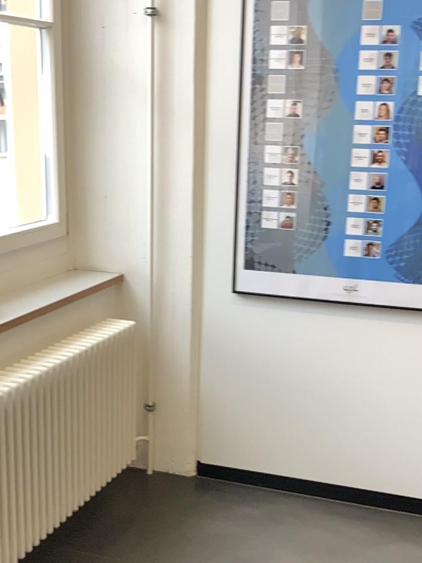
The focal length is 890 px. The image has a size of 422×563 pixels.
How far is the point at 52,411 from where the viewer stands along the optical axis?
2972 millimetres

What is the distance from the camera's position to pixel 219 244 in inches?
141

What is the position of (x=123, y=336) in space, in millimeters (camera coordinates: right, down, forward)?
(-341, 214, 3460)

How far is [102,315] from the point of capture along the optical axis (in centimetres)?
343

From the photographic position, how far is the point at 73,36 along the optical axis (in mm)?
3570

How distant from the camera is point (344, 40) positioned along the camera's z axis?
325cm

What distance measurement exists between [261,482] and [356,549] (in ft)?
1.95

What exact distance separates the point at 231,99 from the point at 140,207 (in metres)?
0.57

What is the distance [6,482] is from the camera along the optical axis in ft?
8.91

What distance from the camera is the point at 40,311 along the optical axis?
125 inches

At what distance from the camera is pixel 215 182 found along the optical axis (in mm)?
3522

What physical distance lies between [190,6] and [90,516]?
6.42 ft

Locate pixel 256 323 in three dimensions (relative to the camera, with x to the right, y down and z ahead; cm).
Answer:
(18, 17, 358)

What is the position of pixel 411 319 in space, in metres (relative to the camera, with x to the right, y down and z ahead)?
(0.76, 0.15, 3.37)

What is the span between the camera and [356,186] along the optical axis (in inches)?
131
